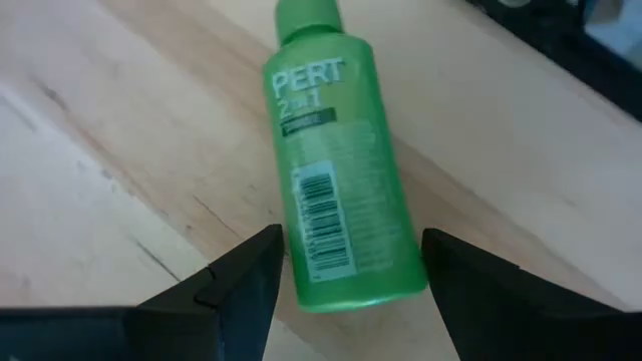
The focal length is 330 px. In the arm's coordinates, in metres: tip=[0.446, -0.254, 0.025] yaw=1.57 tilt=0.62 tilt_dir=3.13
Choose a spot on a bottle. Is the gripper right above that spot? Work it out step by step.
Bottle: at (357, 264)
Spot straight below the gripper: (353, 240)
Offset right in the image ≈ -0.002 m
Offset up in the image ≈ -0.008 m
Image right, in the arm's axes = (cos(yaw), sin(yaw)) = (cos(1.57), sin(1.57)) = (0.001, 1.000)
Image up, in the arm's axes = (-sin(yaw), cos(yaw)) = (-1.000, 0.001)
Move = offset right × image right + offset up × image up = -0.002 × (0.001, 1.000) + (-0.008) × (-1.000, 0.001) = (0.008, -0.002) m
Target = tip + move = (0.446, -0.254) + (0.008, -0.002) = (0.454, -0.256) m
Length of the move = √(0.008² + (-0.002)²) = 0.008 m
Lined up (within 0.02 m)? 0.008 < 0.02, so yes
